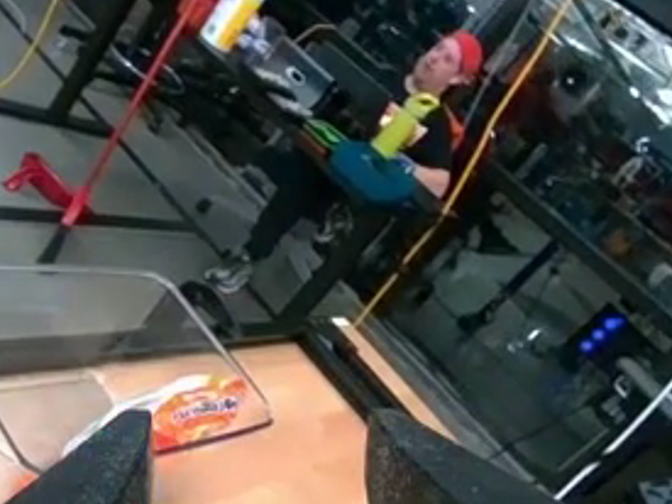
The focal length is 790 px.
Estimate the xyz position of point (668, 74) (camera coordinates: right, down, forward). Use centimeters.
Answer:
(126.9, -68.6, 344.5)

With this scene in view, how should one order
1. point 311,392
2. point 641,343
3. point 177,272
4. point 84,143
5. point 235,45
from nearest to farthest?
1. point 311,392
2. point 235,45
3. point 177,272
4. point 84,143
5. point 641,343

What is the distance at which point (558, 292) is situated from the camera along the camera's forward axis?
354.8cm

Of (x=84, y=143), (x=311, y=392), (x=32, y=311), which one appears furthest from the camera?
(x=84, y=143)

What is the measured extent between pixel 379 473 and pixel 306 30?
253.3cm

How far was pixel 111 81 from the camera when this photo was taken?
11.283ft

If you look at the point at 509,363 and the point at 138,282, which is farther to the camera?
the point at 509,363

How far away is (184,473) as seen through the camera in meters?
0.60

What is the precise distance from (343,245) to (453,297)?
1.38 metres

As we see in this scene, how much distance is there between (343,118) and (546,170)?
56.65 inches

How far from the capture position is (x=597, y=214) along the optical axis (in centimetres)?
350.9

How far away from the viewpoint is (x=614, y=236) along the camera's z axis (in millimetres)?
3494

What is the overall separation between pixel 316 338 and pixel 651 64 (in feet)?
9.65

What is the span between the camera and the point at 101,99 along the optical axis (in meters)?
3.32

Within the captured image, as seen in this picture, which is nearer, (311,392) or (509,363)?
(311,392)

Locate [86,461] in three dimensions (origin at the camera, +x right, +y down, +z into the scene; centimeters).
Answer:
(-2.7, 2.3, 8.2)

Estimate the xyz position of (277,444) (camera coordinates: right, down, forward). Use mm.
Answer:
(-56, 178, 728)

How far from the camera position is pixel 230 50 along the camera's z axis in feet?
7.63

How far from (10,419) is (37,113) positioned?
2.56 metres

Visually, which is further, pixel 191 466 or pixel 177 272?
pixel 177 272

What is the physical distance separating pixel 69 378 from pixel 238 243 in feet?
8.45

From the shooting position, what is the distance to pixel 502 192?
357.7 cm

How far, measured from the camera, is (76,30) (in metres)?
3.52
